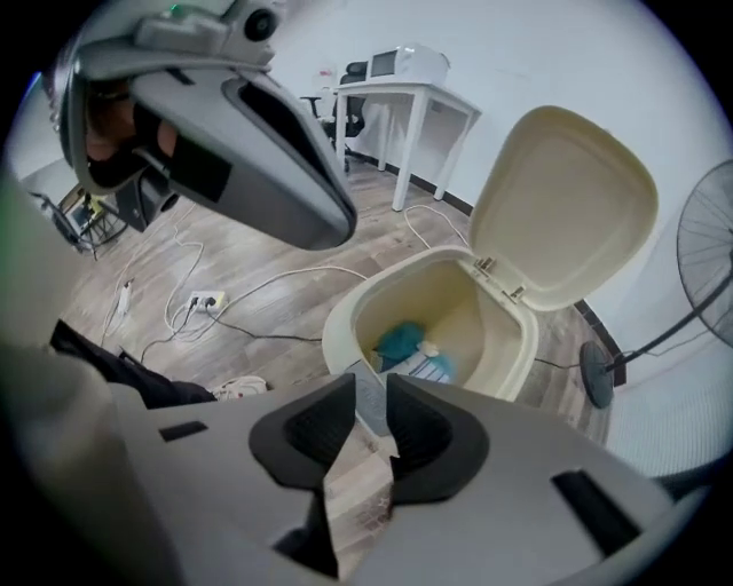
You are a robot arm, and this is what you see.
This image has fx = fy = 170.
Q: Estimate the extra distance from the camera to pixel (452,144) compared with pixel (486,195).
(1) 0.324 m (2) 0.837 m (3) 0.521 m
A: (2) 0.837 m
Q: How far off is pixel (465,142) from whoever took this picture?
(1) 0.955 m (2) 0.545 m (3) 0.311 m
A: (1) 0.955 m
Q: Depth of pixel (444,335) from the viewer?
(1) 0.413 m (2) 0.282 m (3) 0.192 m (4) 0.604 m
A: (1) 0.413 m
